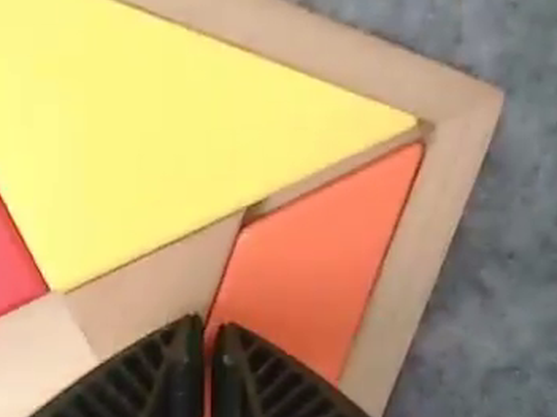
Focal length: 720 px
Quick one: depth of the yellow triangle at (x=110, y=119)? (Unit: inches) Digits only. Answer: 4.5
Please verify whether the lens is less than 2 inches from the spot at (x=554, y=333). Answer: no
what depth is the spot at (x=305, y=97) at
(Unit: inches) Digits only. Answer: 4.6
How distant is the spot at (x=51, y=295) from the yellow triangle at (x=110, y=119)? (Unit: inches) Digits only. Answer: 1.3
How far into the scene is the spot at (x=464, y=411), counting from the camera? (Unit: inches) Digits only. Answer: 5.4
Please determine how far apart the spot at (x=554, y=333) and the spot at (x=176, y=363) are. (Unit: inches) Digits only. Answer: 2.9
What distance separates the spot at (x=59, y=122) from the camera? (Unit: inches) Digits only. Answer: 4.5
